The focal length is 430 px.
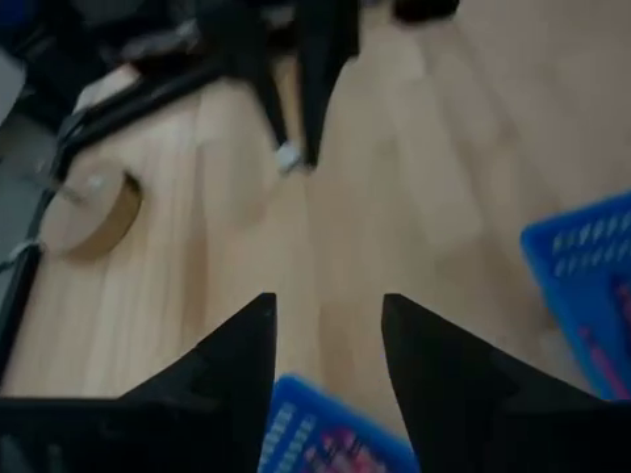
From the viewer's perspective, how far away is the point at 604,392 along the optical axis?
0.191 m

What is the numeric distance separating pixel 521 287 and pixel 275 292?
0.615 feet

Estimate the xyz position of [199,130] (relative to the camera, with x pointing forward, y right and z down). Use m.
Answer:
(0.539, -0.149, -0.135)

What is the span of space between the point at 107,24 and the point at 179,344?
0.883 feet

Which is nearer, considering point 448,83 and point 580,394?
point 580,394

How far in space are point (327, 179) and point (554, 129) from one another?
0.187 m

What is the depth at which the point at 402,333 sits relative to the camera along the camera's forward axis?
91 millimetres

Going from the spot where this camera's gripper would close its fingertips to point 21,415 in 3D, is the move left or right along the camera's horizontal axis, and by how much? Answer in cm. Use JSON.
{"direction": "left", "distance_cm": 2.9}

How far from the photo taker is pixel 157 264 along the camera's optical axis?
17.46 inches

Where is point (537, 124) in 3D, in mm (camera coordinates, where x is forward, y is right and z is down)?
(338, 173, -88)

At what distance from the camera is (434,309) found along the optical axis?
29.8 centimetres

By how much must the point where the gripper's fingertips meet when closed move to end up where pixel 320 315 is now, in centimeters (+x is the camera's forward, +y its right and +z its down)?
(22.3, -0.2, 4.2)

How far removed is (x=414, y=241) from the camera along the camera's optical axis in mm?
331

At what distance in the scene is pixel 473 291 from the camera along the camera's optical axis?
293mm

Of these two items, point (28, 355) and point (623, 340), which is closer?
point (623, 340)

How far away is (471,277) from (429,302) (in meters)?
0.033

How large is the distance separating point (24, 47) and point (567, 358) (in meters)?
3.014

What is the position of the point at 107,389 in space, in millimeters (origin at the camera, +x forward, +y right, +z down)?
(386, -194, 143)

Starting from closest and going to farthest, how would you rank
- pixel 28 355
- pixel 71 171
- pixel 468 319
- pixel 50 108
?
pixel 468 319 < pixel 28 355 < pixel 71 171 < pixel 50 108

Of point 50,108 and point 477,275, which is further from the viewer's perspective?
point 50,108

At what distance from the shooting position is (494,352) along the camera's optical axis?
0.074 m

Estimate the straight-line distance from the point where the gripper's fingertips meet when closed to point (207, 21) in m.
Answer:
0.148

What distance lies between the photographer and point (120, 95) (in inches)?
25.99

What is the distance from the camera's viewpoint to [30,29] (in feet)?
7.896

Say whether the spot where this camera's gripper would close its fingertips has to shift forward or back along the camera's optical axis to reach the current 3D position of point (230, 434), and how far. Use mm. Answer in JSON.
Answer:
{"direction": "back", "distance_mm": 53}

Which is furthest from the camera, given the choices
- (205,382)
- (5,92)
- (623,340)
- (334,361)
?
(5,92)

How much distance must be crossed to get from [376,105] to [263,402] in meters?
0.383
